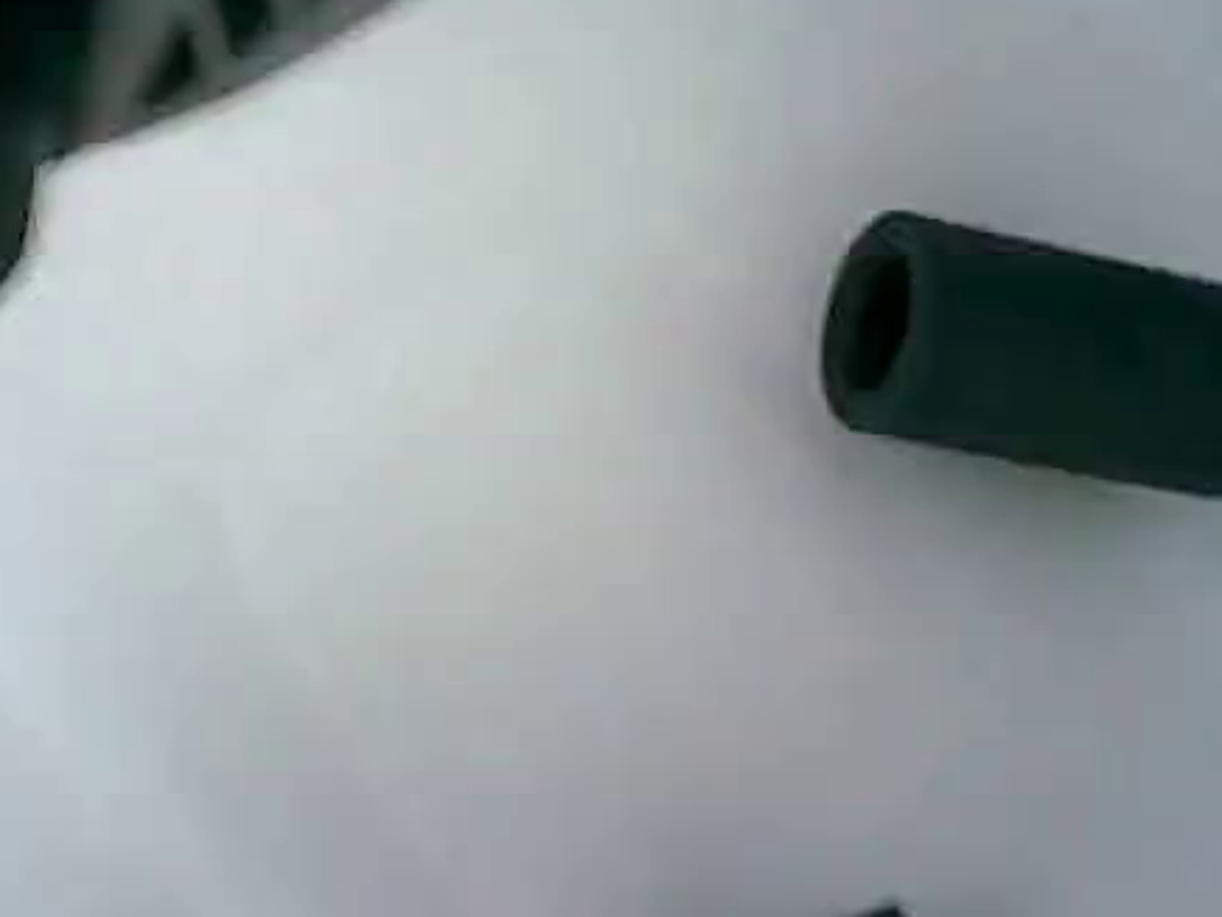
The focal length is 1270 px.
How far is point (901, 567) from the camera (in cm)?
12.1
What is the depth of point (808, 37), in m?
0.129
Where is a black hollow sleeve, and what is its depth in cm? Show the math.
Position in the image: (968, 340)
Endpoints: (1039, 462), (1079, 256)
Apparent size = √((1079 - 1039)² + (462 - 256)²) = 210 px
Real size ≈ 1.8 cm
Depth = focal length × real size / apparent size = 1270 × 1.8 / 210 = 10.9 cm
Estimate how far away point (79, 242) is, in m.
0.103
